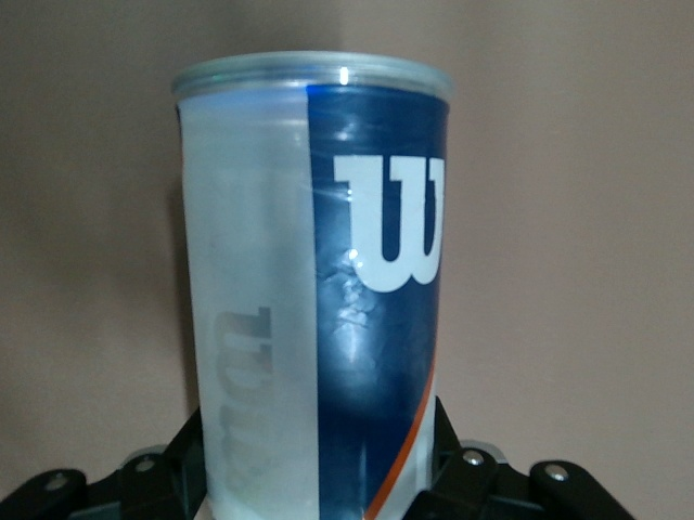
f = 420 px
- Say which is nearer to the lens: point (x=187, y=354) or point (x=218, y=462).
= point (x=218, y=462)
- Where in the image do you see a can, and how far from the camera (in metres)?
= (x=315, y=260), 0.101 meters
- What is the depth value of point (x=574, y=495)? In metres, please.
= 0.094
